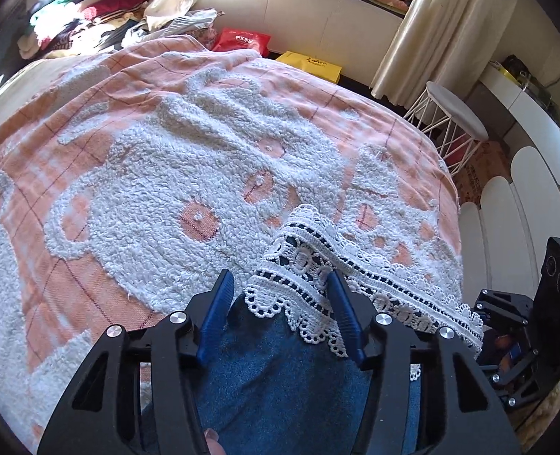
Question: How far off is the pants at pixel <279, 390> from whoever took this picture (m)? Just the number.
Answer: 0.086

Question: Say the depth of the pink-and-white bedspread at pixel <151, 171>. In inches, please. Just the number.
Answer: 5.4

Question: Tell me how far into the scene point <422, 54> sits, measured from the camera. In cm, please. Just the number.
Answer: 72.4

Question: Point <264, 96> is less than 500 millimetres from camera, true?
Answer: Yes

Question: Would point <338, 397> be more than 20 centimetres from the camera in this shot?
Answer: No

